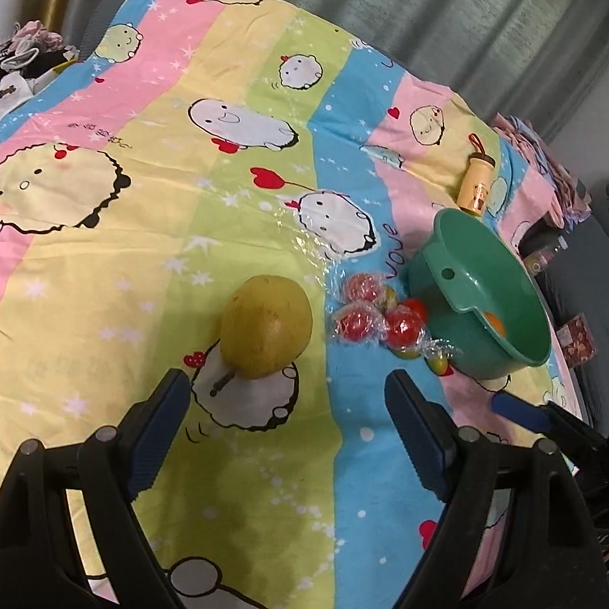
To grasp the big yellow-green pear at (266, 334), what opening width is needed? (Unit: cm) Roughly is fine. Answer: 5
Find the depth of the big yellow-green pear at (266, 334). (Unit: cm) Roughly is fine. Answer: 16
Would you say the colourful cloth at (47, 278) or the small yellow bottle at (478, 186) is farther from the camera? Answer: small yellow bottle
